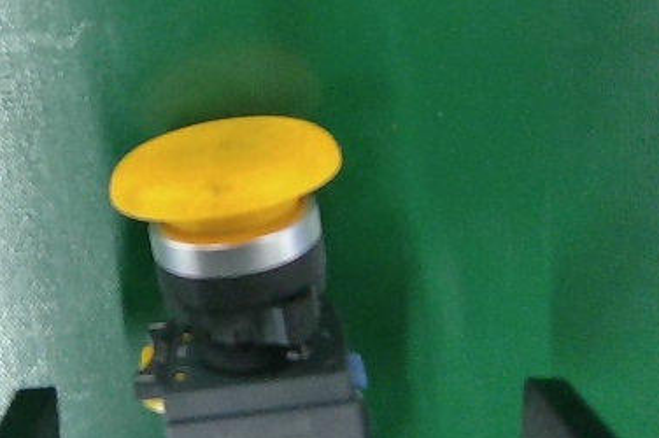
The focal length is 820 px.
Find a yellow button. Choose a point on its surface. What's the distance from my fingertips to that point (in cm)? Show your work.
Where the fingertips would meet: pixel (286, 403), depth: about 16.0 cm
Yellow button: pixel (225, 179), depth: about 14.4 cm
Forward = object depth - fingertip depth = 14.4 - 16.0 = -1.6 cm
Right of the fingertips: about -1.2 cm
Down from the fingertips: about -4.5 cm
Total distance = sqrt(forward^2 + right^2 + down^2) = sqrt((-1.6)^2 + (-1.2)^2 + (-4.5)^2) = 4.9 cm
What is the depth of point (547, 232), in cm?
16.1
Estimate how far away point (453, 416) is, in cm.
16.7
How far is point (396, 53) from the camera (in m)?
0.155
